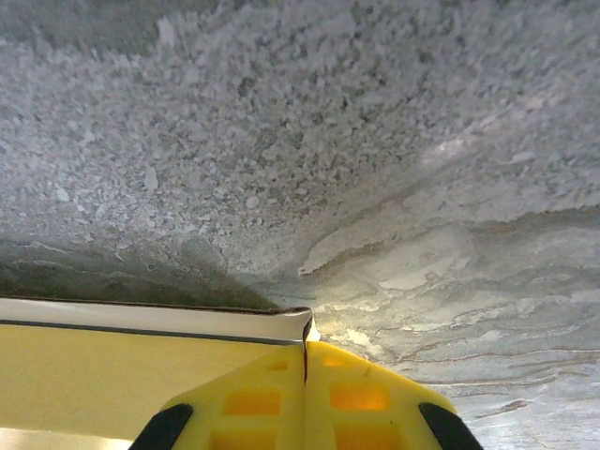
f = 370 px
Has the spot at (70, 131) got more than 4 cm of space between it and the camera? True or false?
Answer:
True.
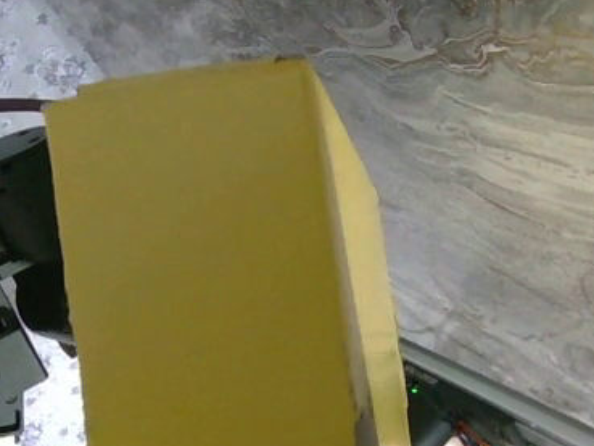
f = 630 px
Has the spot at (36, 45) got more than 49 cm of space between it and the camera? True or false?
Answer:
True.
